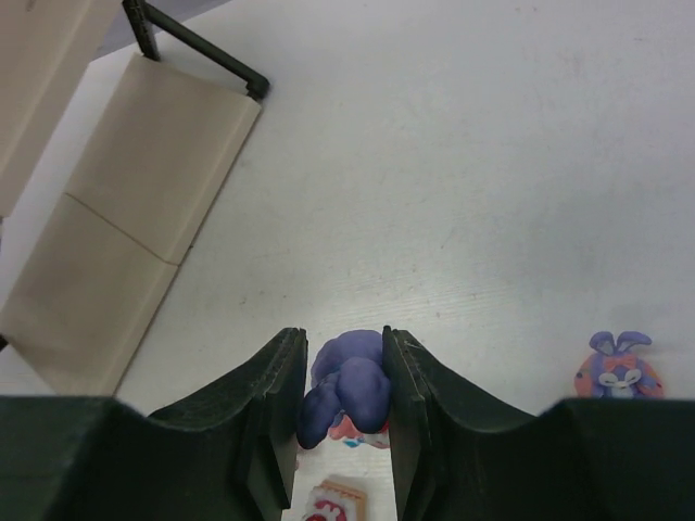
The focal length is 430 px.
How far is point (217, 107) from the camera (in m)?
0.54
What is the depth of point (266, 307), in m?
0.49
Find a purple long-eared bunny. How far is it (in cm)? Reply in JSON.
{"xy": [351, 385], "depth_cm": 12.2}
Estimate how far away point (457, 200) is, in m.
0.43
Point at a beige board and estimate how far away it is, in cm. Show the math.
Position in the image: (172, 130)
Edges: (121, 229), (198, 80)
Size in pixels = sqrt((198 - 121)^2 + (229 - 80)^2) = 168 px
Actual size ≈ 22.1 cm
Distance from the camera = focal length * actual size / size in pixels = 430 * 22.1 / 168 = 56.6 cm
